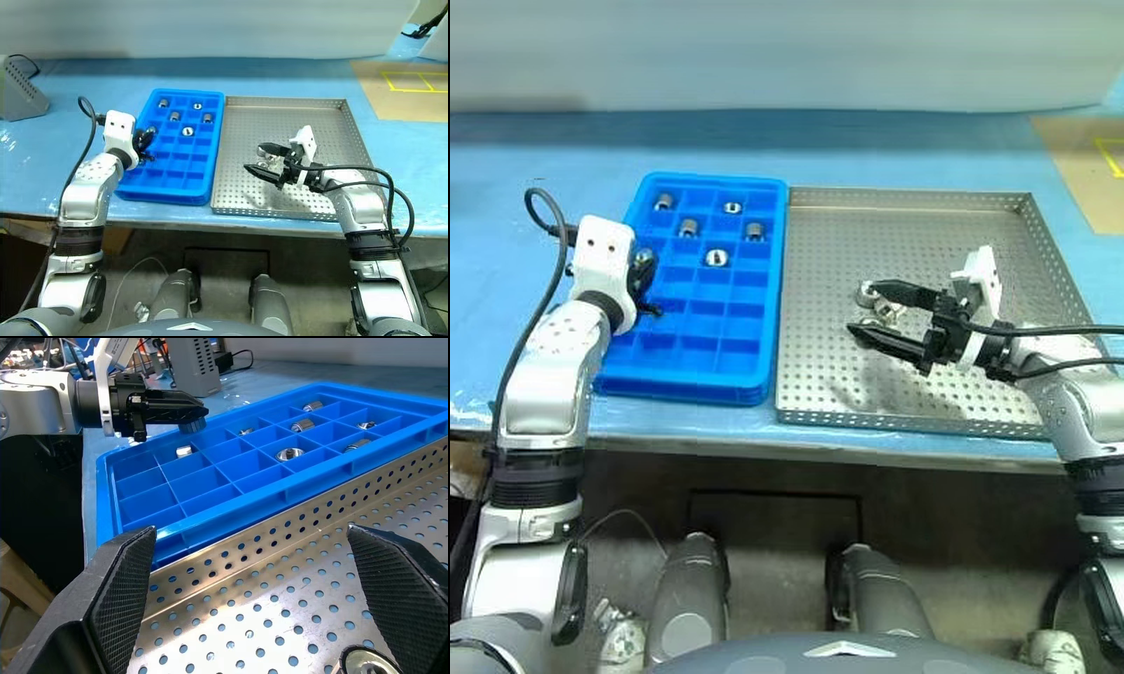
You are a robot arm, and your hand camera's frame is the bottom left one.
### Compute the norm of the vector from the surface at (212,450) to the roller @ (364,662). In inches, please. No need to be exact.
11 in

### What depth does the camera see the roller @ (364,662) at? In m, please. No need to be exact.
0.14 m

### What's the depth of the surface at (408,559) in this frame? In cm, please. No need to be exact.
7 cm

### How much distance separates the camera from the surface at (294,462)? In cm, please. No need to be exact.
29 cm

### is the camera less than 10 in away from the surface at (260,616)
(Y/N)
Y

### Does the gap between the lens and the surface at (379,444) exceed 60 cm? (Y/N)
N

